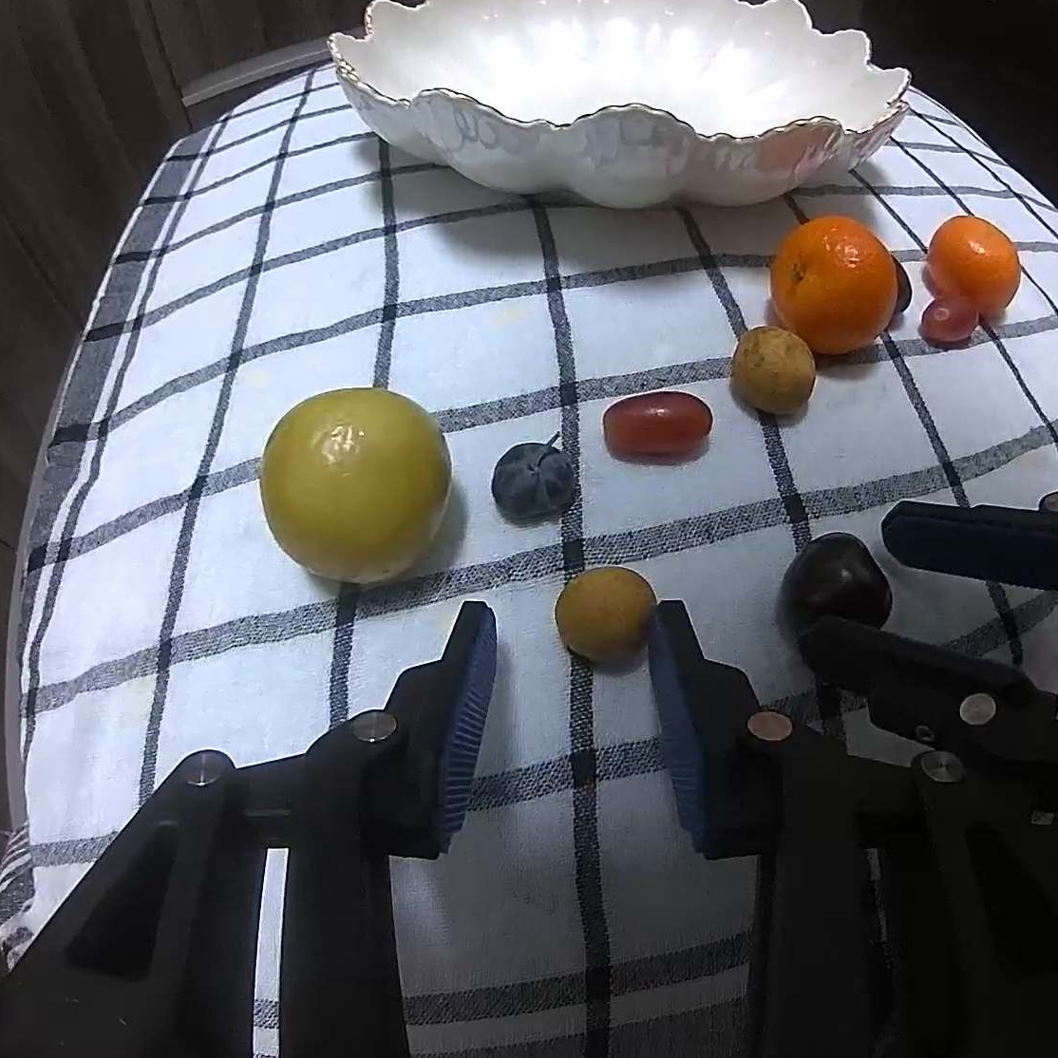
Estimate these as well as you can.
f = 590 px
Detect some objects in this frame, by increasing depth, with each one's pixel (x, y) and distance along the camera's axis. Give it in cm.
yellow green round fruit: [355, 483], 11.5 cm
small brown round fruit: [602, 614], 12.1 cm
blueberry: [533, 481], 14.5 cm
red grape: [662, 424], 15.4 cm
small brown round fruit: [773, 369], 15.7 cm
red grape: [952, 320], 18.1 cm

